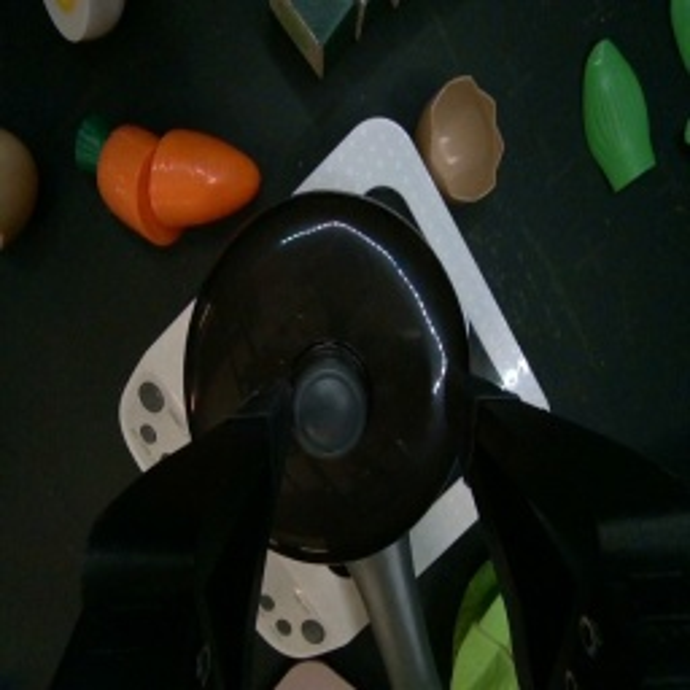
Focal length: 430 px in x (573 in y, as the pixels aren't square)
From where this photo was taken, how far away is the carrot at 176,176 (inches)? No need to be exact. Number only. 8
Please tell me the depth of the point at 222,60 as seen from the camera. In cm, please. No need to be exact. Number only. 23
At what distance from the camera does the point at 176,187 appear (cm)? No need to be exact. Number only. 21
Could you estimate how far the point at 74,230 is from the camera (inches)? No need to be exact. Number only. 9
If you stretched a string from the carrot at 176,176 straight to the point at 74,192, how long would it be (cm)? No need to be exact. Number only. 7
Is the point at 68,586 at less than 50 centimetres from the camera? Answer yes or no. yes
